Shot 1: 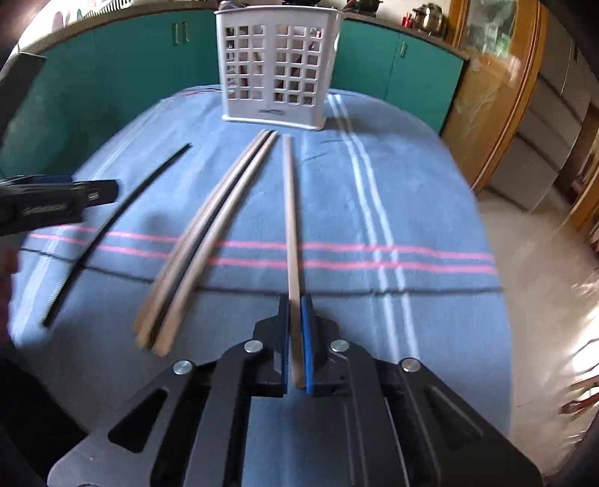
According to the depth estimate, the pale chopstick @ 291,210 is 176 mm from the camera.
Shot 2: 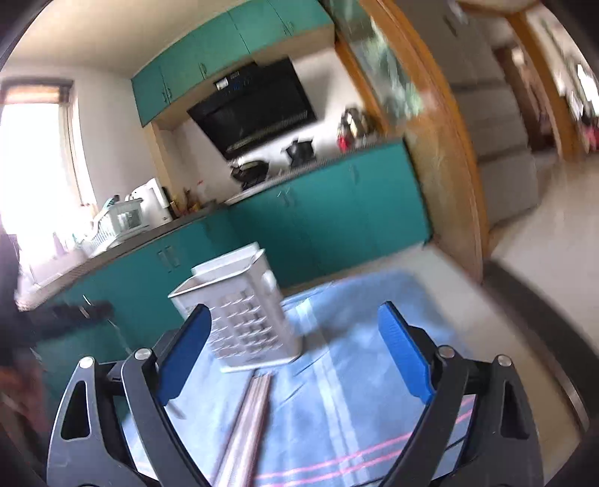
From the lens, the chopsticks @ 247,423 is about 213 mm away.
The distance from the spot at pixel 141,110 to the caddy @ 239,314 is 2171 mm.
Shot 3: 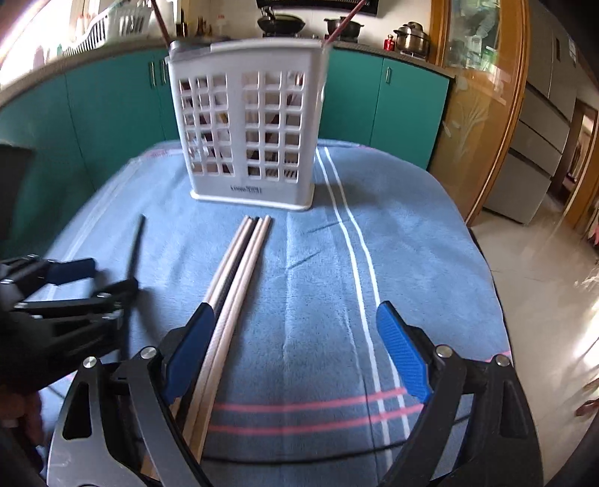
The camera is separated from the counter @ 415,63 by 856 mm.
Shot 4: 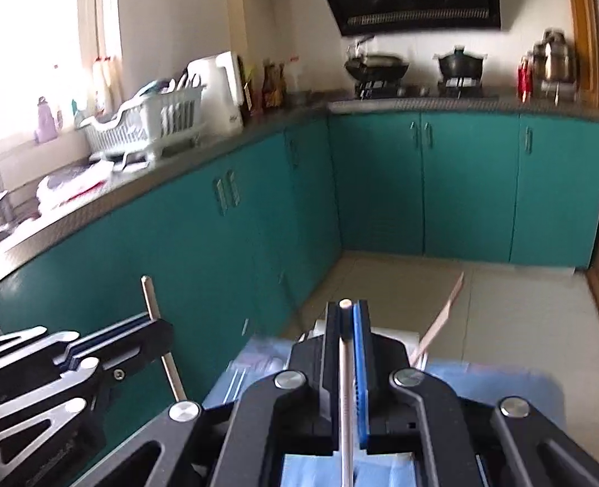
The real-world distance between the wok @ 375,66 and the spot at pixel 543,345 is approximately 1374 mm.
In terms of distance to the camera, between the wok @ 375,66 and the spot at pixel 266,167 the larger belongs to the wok @ 375,66.
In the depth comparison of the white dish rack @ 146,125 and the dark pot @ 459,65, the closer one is the white dish rack.
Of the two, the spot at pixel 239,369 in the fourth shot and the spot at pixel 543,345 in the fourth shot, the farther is the spot at pixel 543,345 in the fourth shot.
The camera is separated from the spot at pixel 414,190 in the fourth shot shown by 1453 mm.
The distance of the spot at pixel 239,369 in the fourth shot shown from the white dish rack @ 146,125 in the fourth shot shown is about 631 mm.
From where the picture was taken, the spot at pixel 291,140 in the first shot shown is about 241 mm away.
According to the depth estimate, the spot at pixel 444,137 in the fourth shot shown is 1274 mm from the camera.
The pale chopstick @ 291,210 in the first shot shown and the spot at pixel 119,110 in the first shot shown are 706 mm apart.
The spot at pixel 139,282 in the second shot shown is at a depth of 707 mm.
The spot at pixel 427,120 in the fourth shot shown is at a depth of 1271 mm.
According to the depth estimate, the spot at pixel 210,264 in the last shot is 940 mm from the camera.
